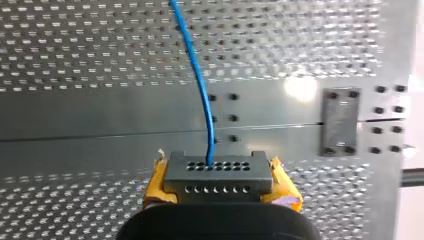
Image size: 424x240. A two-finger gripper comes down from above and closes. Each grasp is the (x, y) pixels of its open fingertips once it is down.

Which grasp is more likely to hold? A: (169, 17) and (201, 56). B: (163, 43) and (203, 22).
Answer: B

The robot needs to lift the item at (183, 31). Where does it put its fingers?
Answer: [[165, 57], [211, 35]]

